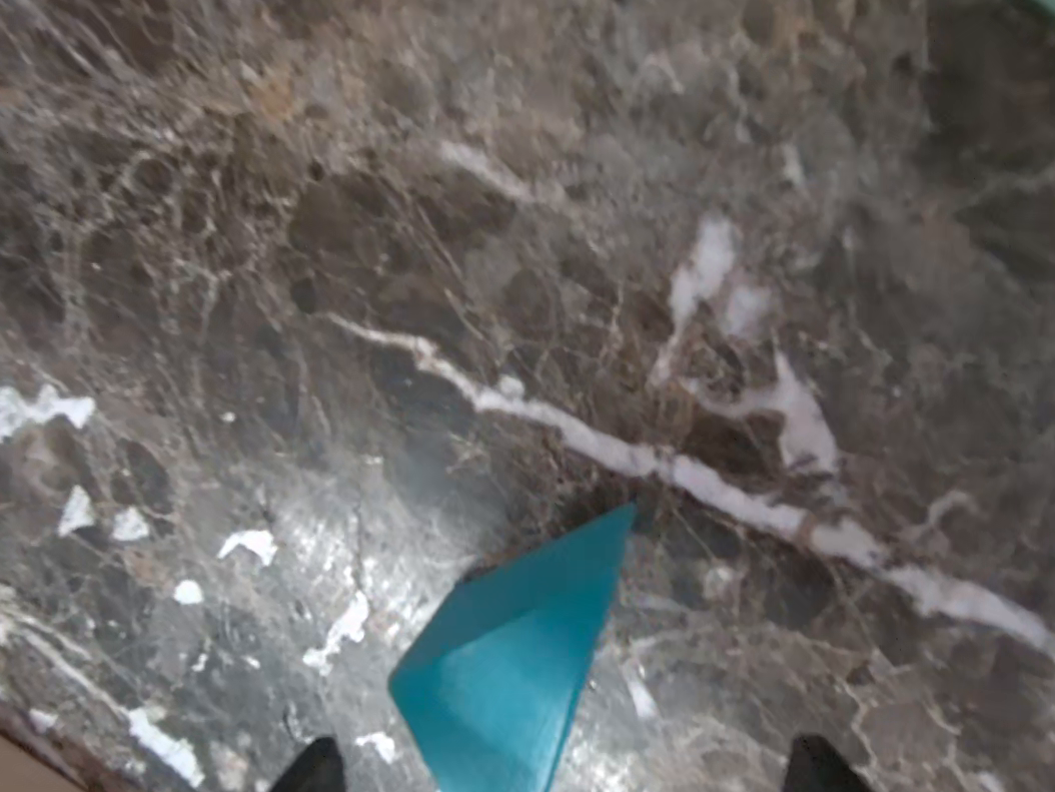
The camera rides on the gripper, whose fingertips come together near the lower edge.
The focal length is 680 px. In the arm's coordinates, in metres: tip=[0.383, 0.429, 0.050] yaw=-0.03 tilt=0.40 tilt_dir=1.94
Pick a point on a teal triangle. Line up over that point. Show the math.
Teal triangle: pixel (491, 674)
Going straight down, the gripper lands at: (568, 768)
Offset right in the picture ≈ -0.011 m
Offset up in the picture ≈ 0.013 m
Picture right, in the arm's axes = (cos(yaw), sin(yaw)) = (cos(-0.03), sin(-0.03)) = (1.000, -0.030)
Picture up, in the arm's axes = (-sin(yaw), cos(yaw)) = (0.030, 1.000)
Move = offset right × picture right + offset up × picture up = -0.011 × (1.000, -0.030) + 0.013 × (0.030, 1.000) = (-0.011, 0.013) m
Goal = tip + move = (0.383, 0.429) + (-0.011, 0.013) = (0.372, 0.442) m
Distance to move = √((-0.011)² + 0.013²) = 0.017 m
Lined up before moving (within 0.02 m)? 0.017 < 0.02, so yes
